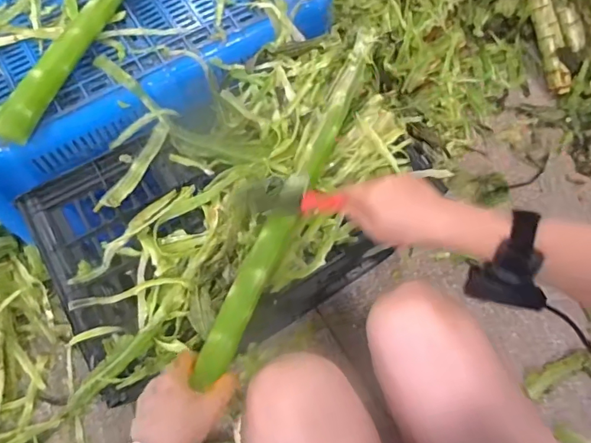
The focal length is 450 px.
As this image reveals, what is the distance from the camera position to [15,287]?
0.80m

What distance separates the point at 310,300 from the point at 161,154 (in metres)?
0.40

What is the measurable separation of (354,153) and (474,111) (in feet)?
1.79

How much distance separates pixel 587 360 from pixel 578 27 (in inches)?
27.79

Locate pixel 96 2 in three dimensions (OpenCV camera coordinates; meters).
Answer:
(-0.268, -0.297, 0.587)

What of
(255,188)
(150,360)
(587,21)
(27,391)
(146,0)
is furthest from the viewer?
(587,21)

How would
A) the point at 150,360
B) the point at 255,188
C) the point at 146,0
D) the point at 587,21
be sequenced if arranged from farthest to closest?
the point at 587,21, the point at 146,0, the point at 255,188, the point at 150,360

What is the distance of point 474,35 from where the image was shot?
1.05 metres

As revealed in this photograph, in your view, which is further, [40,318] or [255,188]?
[40,318]

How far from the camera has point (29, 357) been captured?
2.623ft

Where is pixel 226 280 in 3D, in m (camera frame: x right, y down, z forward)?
(-0.082, 0.068, 0.529)

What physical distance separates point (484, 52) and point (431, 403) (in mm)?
872

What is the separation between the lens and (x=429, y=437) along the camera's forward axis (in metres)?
0.46

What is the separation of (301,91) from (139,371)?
0.41 meters

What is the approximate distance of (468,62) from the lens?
1034 millimetres

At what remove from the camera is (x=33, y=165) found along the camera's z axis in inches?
22.79

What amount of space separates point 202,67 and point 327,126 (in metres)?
0.20

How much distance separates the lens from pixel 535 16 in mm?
985

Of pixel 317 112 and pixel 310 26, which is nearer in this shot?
pixel 317 112

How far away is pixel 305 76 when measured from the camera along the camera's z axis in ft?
2.05

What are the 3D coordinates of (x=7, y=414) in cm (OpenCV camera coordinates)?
(-48.3, 32.2, 76.0)

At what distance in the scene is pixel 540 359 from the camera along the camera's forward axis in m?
0.84

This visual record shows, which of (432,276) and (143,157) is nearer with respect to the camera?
(143,157)
